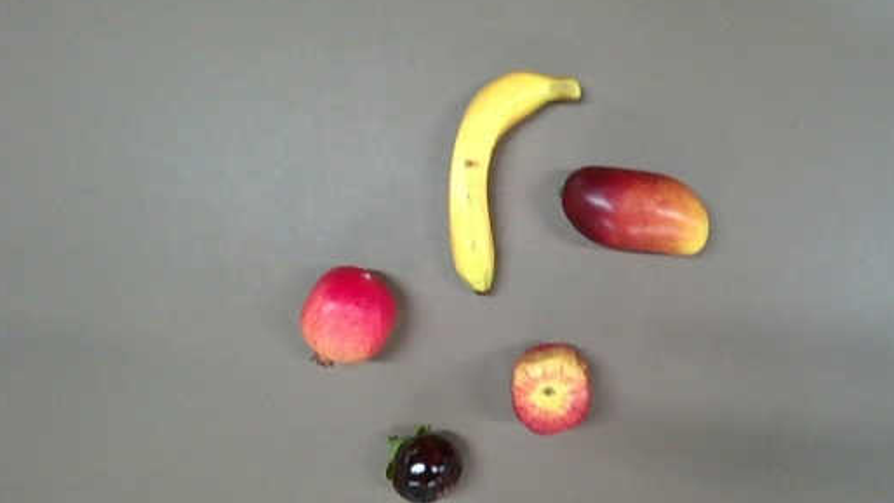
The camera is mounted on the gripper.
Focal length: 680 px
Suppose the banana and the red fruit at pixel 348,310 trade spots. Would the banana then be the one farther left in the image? Yes
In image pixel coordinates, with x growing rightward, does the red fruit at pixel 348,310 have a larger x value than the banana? No
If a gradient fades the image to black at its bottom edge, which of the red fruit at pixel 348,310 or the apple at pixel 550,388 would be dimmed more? The apple
